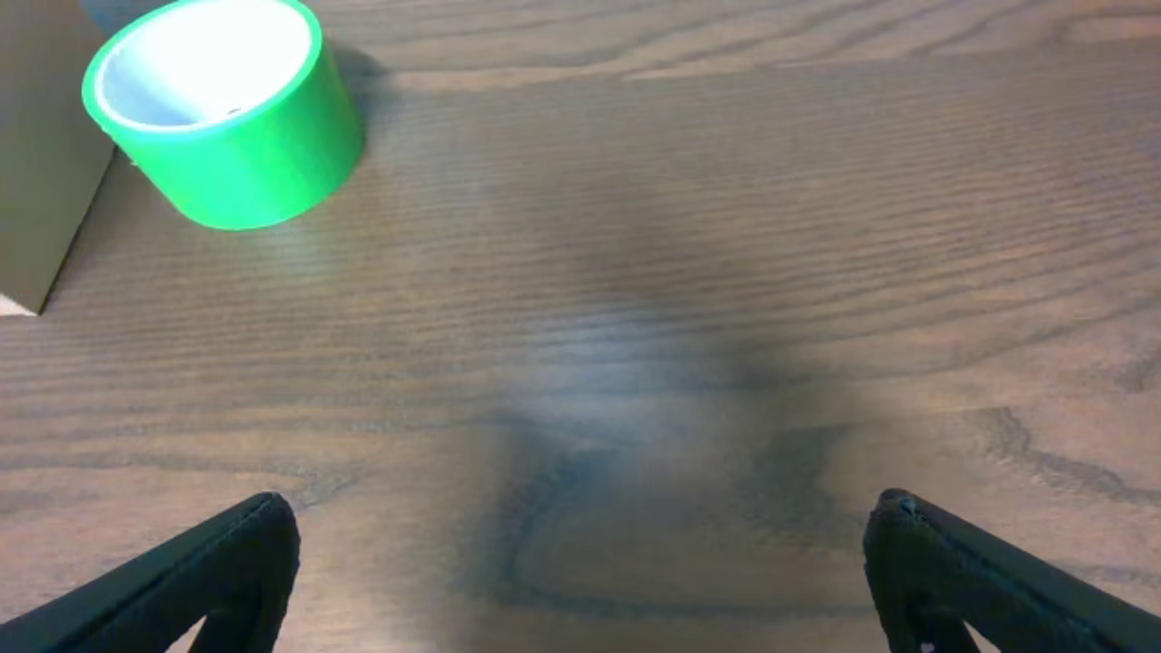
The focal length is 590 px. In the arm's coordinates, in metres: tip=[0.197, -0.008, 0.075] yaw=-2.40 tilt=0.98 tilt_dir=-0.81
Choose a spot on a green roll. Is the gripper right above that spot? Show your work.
Green roll: pixel (214, 93)
Where the gripper would land: (585, 603)
Offset right in the picture ~ -0.170 m
Offset up in the picture ~ 0.210 m
Picture right, in the arm's axes = (cos(yaw), sin(yaw)) = (cos(-2.40), sin(-2.40)) = (-0.737, -0.675)
Picture up, in the arm's axes = (-sin(yaw), cos(yaw)) = (0.675, -0.737)
Move = offset right * picture right + offset up * picture up = -0.170 * (-0.737, -0.675) + 0.210 * (0.675, -0.737) = (0.267, -0.040) m
New position = tip + move = (0.197, -0.008) + (0.267, -0.040) = (0.464, -0.048) m
Distance to move = sqrt(0.267**2 + (-0.040)**2) = 0.270 m
Lined up (within 0.02 m)? 0.270 >= 0.02, so no
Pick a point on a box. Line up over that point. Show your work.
Box: pixel (55, 146)
Where the gripper would land: (585, 603)
Offset right in the picture ~ -0.212 m
Offset up in the picture ~ 0.161 m
Picture right, in the arm's axes = (cos(yaw), sin(yaw)) = (cos(-2.40), sin(-2.40)) = (-0.737, -0.675)
Picture up, in the arm's axes = (-sin(yaw), cos(yaw)) = (0.675, -0.737)
Move = offset right * picture right + offset up * picture up = -0.212 * (-0.737, -0.675) + 0.161 * (0.675, -0.737) = (0.265, 0.024) m
New position = tip + move = (0.197, -0.008) + (0.265, 0.024) = (0.462, 0.016) m
Distance to move = sqrt(0.265**2 + 0.024**2) = 0.266 m
Lined up before the move (within 0.02 m)? 0.266 >= 0.02, so no
